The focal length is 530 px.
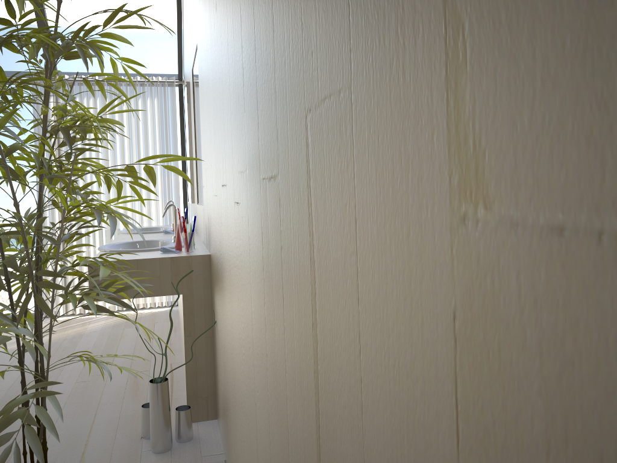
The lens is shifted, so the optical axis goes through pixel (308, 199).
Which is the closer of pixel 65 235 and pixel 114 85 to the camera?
pixel 65 235

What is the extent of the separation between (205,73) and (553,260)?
221 centimetres

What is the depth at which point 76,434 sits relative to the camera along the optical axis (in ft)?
7.82

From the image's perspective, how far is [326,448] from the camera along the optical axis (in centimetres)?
66

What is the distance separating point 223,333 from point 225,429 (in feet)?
1.35

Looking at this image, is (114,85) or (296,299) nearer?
(296,299)

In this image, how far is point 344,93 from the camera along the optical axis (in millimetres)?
538

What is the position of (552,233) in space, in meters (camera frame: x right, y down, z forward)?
(0.12, 0.02, 0.25)

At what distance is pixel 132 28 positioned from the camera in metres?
1.36

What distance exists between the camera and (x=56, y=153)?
462 centimetres

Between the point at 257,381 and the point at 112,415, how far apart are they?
5.71 ft

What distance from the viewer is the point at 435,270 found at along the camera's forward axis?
369 mm

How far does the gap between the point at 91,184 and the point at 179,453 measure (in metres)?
1.37

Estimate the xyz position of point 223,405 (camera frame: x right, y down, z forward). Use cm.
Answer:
(-34, 82, 213)

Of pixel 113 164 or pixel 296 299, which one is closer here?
pixel 296 299

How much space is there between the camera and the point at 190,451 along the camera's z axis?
7.21 ft

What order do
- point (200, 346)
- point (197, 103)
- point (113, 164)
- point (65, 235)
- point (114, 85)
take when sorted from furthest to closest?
point (113, 164) → point (197, 103) → point (200, 346) → point (114, 85) → point (65, 235)

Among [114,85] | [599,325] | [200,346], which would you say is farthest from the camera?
[200,346]

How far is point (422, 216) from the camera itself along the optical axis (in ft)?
1.26

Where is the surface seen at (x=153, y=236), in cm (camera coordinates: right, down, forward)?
(-105, 25, 361)

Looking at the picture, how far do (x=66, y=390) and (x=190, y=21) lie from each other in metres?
2.28

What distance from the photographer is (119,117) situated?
4.75 m

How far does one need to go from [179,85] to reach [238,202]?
12.5ft
